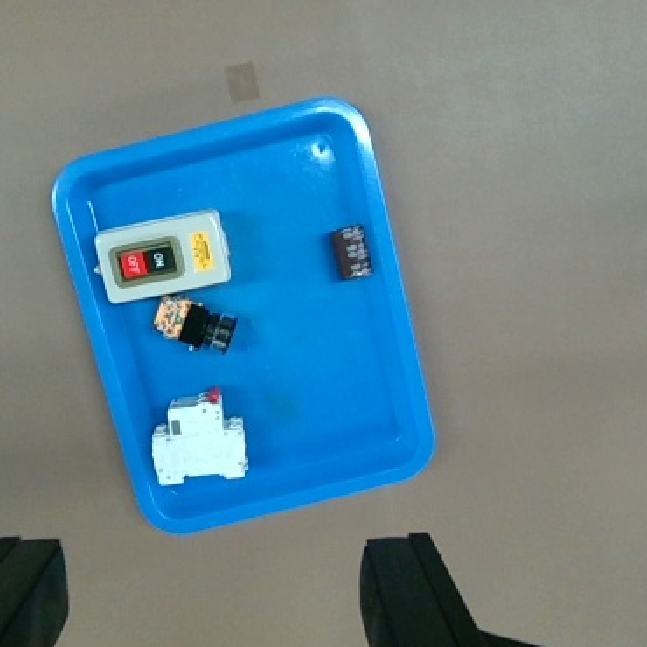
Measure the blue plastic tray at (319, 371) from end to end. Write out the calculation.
Physical size ≈ 33.2 cm
Edges: (200, 127), (294, 505)
Apparent size = √((294 − 200)² + (505 − 127)²) = 390 px
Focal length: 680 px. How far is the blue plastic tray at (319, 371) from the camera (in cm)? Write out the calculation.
Distance = focal length × physical size ÷ apparent size = 680 × 33.2 ÷ 390 = 57.9 cm
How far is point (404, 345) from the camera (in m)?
0.577
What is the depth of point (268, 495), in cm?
59.9
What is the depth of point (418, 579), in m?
0.156
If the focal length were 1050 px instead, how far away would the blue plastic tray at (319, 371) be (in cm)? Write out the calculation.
Distance = focal length × physical size ÷ apparent size = 1050 × 33.2 ÷ 390 = 89.4 cm
